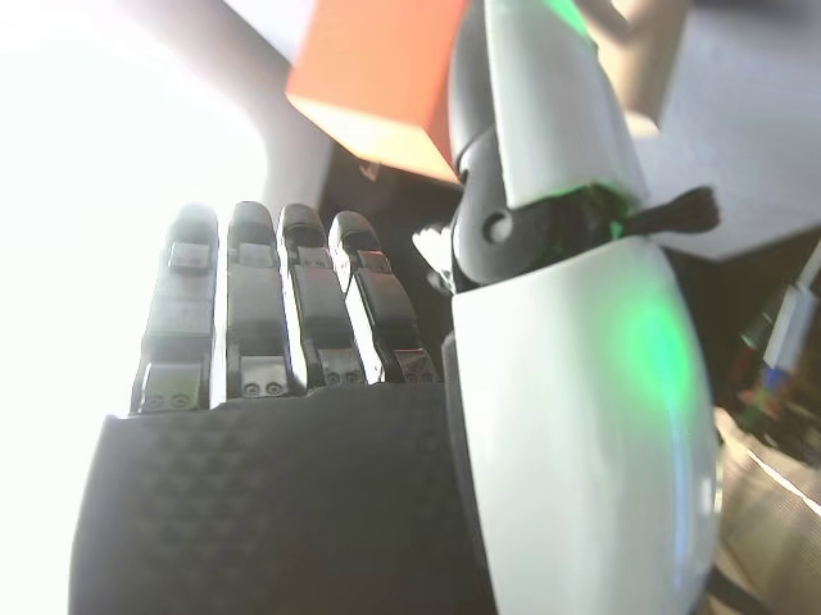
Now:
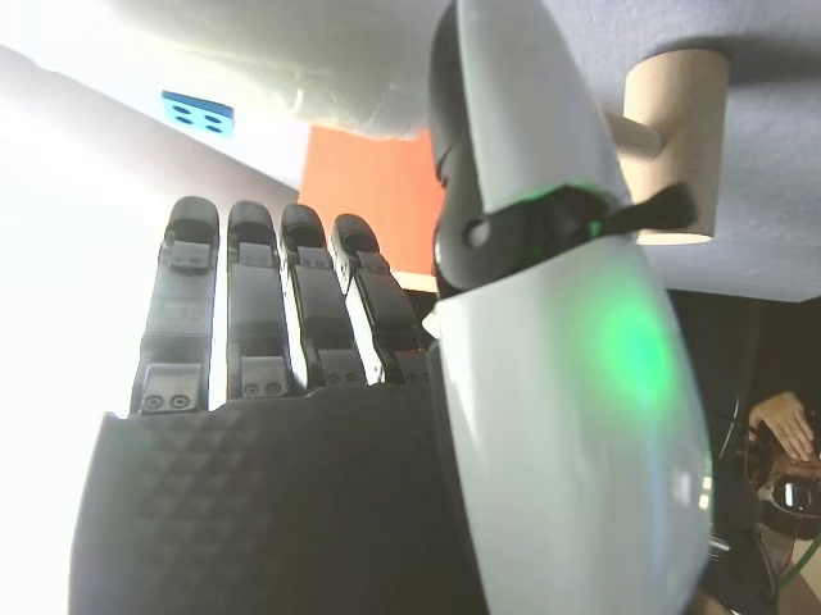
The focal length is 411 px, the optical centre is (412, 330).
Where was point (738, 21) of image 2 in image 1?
out of view
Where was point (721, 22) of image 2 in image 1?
out of view
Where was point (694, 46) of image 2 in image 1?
out of view
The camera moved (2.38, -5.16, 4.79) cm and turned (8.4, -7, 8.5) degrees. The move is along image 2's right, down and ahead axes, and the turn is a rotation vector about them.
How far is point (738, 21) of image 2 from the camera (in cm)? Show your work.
Match in image 1: out of view, so can't triangulate
Depth by eye ~ 13.7 cm
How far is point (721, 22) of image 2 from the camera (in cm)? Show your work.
Match in image 1: out of view, so can't triangulate
Depth by eye ~ 13.9 cm
